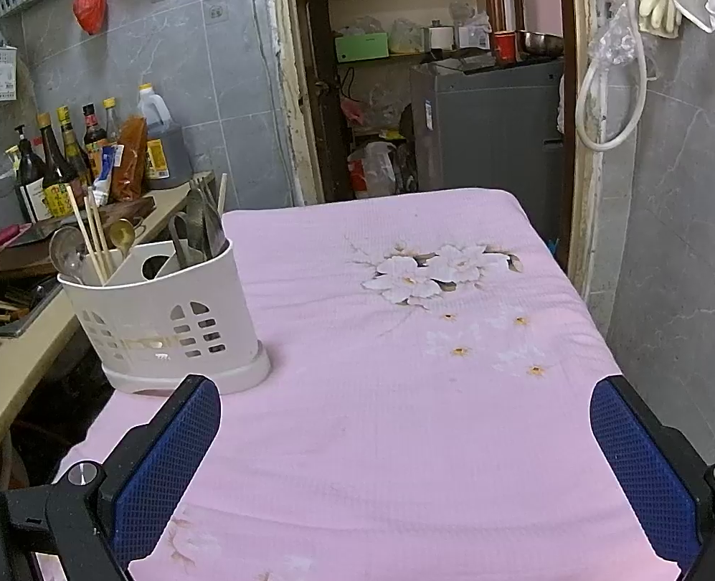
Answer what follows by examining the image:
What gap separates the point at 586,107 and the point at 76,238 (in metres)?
1.041

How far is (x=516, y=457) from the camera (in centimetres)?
28.1

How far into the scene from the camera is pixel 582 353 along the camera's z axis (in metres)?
0.352

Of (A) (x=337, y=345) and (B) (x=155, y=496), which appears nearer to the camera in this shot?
(B) (x=155, y=496)

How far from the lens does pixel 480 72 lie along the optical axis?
119.4 cm

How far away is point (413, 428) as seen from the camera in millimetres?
322

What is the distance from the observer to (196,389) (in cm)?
10.5

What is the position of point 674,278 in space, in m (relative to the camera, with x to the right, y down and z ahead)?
(0.712, -0.013, 0.811)

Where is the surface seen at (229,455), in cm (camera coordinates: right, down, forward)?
(-10.2, 12.9, 31.9)

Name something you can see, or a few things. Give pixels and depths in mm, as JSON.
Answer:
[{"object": "caddy", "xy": [161, 321], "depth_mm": 343}]

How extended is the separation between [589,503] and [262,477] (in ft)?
0.743

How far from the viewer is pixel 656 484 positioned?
68 mm

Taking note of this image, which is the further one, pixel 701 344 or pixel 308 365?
pixel 701 344

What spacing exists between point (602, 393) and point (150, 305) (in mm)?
331

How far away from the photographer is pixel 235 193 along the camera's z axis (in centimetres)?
105.2

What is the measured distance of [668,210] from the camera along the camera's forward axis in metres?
0.799

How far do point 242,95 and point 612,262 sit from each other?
1.067 metres
